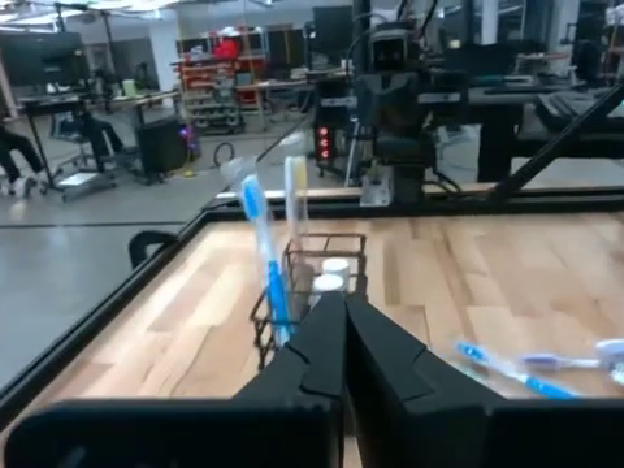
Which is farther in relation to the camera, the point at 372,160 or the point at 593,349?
the point at 372,160

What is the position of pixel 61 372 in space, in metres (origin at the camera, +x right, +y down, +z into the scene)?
(-0.252, 0.139, 0.414)

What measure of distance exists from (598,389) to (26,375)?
0.509 m

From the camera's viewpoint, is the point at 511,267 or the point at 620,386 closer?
the point at 620,386

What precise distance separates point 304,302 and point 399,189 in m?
0.437

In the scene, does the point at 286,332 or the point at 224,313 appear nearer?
the point at 286,332

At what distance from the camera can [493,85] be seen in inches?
45.41

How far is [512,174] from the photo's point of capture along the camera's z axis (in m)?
0.689

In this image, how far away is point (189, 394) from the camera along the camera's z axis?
378mm

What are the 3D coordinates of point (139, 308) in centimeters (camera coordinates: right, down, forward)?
(-21.3, 9.2, 51.4)

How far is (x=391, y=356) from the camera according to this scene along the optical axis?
0.235 ft

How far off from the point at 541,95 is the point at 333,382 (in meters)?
1.176

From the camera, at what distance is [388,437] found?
0.068 m

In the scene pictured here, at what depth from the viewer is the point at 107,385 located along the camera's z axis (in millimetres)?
395

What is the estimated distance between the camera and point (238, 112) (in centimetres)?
455.9

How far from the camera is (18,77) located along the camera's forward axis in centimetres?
331.2

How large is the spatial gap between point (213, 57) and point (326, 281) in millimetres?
4468
